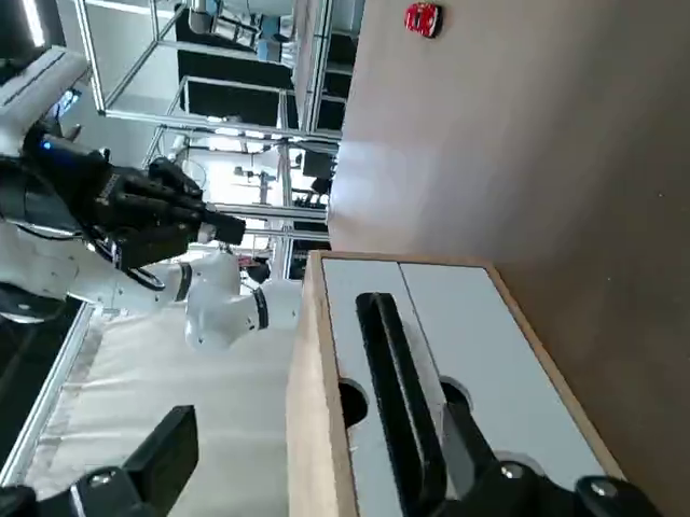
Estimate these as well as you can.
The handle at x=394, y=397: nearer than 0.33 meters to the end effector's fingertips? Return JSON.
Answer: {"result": true}
